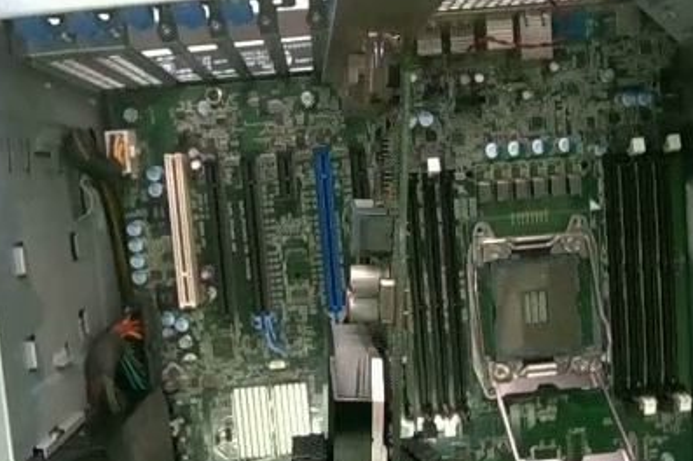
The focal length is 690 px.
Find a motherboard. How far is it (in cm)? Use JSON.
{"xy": [522, 165], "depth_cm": 39.2}
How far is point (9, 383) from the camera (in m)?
0.26
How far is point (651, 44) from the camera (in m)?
0.39
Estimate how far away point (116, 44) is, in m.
0.28
